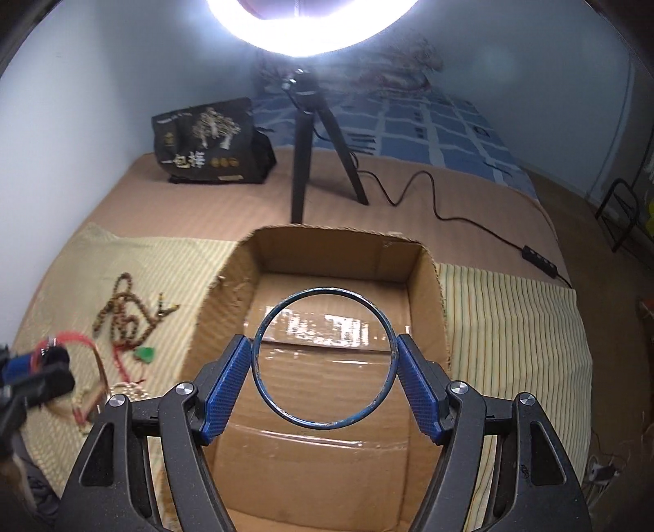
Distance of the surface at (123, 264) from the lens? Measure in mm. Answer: The surface at (123, 264) sits about 294 millimeters away.
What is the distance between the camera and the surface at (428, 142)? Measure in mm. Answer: 516 millimeters, roughly.
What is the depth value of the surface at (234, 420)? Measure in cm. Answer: The surface at (234, 420) sits about 18 centimeters away.
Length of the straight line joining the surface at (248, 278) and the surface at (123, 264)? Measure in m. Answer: 0.24 meters
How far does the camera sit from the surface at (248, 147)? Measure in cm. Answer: Roughly 33 centimeters from the viewpoint.
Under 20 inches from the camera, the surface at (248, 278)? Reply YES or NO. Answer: YES
